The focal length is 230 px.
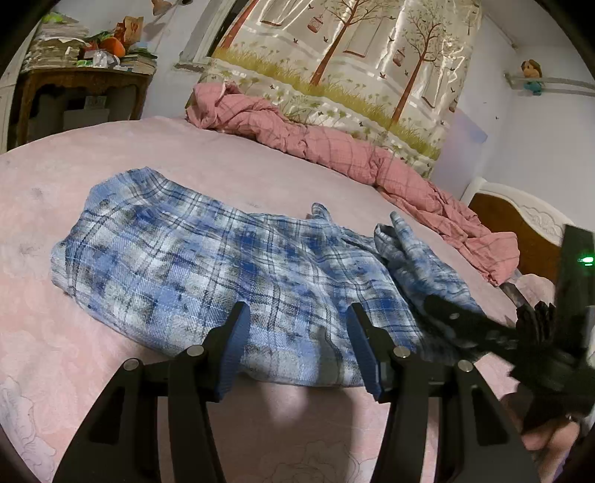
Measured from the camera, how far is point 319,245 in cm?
26.5

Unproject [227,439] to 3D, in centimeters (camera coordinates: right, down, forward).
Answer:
(-3.4, 9.4, 7.9)

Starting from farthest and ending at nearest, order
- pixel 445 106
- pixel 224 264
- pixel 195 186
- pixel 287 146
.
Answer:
pixel 445 106 > pixel 287 146 > pixel 195 186 > pixel 224 264

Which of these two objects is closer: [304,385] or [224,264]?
[304,385]

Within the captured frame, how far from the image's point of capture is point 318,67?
1.001 metres

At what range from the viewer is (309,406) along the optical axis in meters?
0.112

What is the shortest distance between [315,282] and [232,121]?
2.875 ft

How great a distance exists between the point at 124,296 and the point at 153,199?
0.121 m

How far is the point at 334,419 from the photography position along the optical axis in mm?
109

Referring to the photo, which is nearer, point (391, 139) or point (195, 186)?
point (195, 186)

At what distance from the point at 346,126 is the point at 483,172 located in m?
1.213

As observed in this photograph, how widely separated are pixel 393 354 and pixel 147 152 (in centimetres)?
50.1

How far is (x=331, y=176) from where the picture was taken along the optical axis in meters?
0.826

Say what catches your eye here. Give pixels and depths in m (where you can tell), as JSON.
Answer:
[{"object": "pink bed", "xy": [74, 364]}, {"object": "cluttered wooden table", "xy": [81, 82]}, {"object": "wooden headboard", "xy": [521, 222]}, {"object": "blue plaid shirt", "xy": [208, 268], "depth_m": 0.142}, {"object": "crumpled pink quilt", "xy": [334, 148], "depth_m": 0.939}, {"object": "tree-print curtain", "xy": [353, 55], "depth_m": 0.891}]

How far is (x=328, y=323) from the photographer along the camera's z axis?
15.2 centimetres

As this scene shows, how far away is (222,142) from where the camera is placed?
2.181 feet

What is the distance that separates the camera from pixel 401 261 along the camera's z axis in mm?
227

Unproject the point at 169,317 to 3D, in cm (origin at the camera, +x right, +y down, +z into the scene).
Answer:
(-6.6, 3.6, 10.2)
